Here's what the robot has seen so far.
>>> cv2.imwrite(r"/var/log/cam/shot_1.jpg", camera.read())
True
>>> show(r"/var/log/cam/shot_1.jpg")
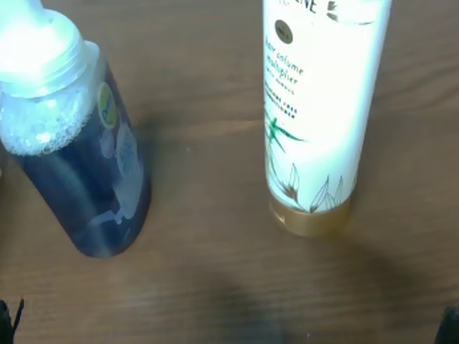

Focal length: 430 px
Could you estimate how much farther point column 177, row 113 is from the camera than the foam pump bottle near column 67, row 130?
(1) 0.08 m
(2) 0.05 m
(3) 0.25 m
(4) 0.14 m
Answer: 4
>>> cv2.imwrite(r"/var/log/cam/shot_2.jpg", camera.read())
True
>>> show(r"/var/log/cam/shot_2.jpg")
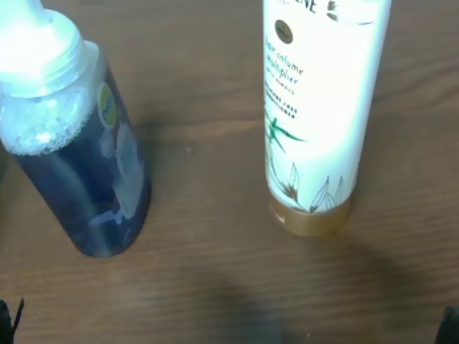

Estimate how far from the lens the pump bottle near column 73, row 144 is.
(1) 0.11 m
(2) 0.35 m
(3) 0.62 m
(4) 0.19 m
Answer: 4
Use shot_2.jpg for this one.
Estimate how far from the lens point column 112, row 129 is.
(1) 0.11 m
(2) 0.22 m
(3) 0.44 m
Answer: 2
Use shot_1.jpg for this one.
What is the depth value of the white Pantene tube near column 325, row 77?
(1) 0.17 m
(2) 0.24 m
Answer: 1
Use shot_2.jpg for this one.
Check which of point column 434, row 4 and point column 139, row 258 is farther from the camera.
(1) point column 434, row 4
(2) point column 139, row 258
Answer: 1
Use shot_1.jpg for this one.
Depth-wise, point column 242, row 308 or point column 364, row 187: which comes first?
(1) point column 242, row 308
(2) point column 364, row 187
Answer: 1
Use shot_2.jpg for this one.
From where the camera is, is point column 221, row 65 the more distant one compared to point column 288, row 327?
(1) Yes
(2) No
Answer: 1
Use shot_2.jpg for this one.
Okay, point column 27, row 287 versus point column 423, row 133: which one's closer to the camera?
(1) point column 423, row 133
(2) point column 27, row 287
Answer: 2
